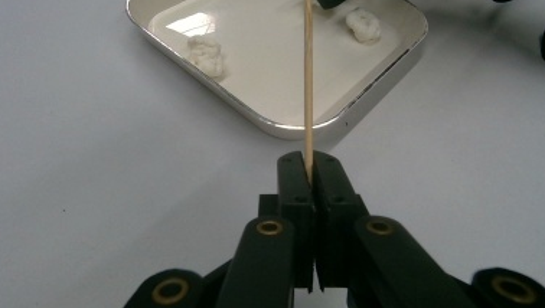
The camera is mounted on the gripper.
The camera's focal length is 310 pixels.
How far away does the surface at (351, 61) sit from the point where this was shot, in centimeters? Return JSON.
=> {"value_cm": 20.2}
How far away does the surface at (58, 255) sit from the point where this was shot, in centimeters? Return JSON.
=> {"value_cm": 12.3}
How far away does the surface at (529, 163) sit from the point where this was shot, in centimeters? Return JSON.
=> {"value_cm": 17.2}
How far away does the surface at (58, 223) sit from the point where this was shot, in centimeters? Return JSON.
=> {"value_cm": 13.0}
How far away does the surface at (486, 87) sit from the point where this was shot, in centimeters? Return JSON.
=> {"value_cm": 20.4}
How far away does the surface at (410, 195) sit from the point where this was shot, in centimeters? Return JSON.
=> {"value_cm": 15.4}
